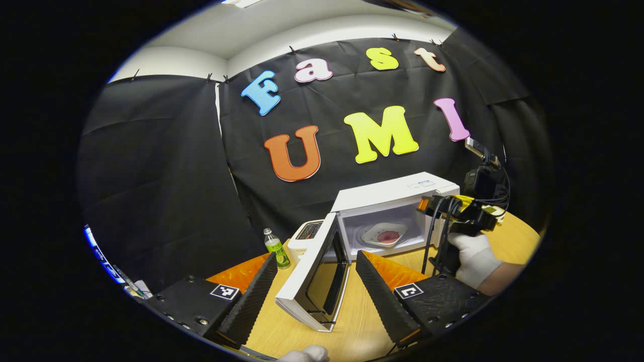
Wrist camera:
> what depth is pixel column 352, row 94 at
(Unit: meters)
0.738 metres.
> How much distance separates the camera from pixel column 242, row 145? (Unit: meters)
0.809 metres.
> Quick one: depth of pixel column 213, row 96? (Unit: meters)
0.707 metres.
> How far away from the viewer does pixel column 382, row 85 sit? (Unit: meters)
0.695 metres.
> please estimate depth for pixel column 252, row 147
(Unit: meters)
0.816 metres.
